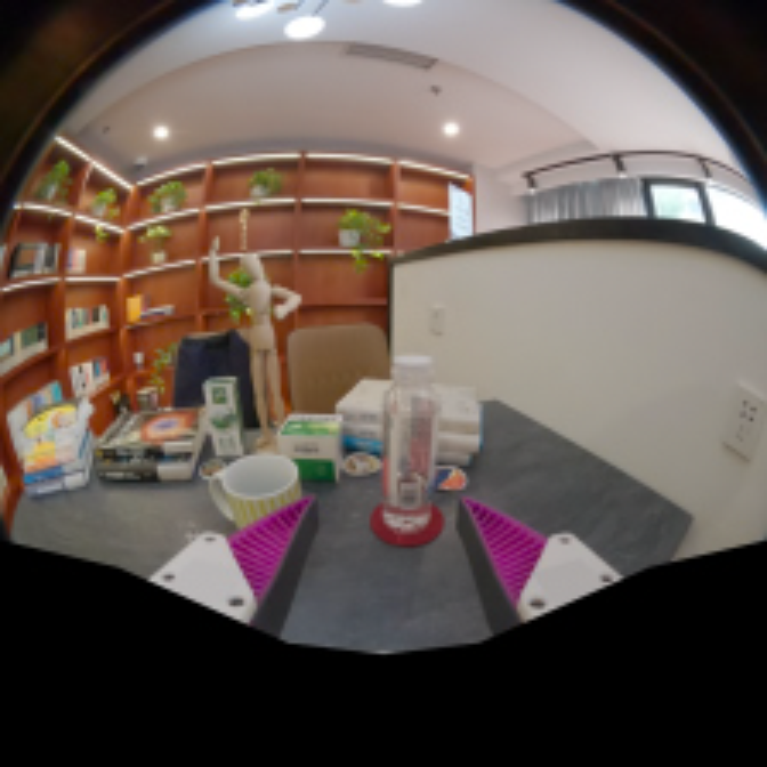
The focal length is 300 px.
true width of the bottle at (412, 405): 4.9 cm.
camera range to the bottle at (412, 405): 27.0 cm.
